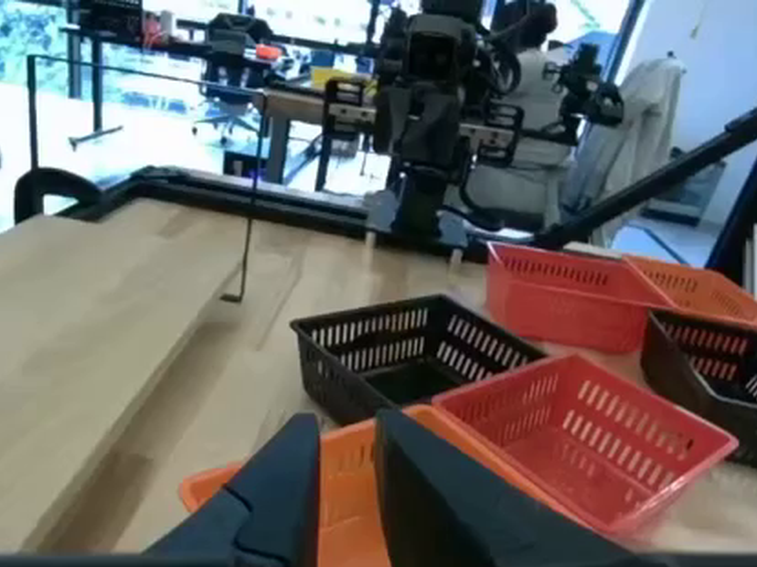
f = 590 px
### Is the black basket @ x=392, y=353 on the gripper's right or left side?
Right

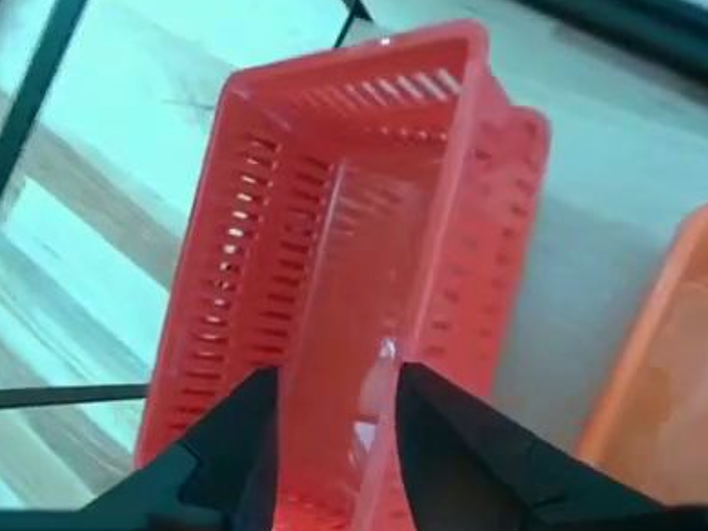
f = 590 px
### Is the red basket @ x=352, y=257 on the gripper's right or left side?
Right

